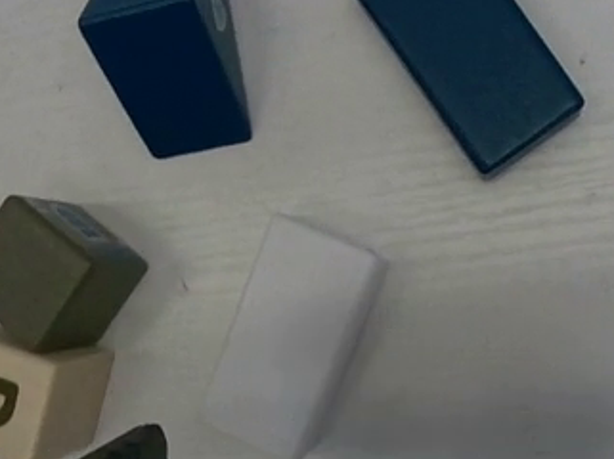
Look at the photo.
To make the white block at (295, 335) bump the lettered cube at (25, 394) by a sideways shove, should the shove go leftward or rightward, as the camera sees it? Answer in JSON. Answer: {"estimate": "leftward"}
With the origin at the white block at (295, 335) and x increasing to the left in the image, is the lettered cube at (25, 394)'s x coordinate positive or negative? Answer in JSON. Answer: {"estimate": "positive"}
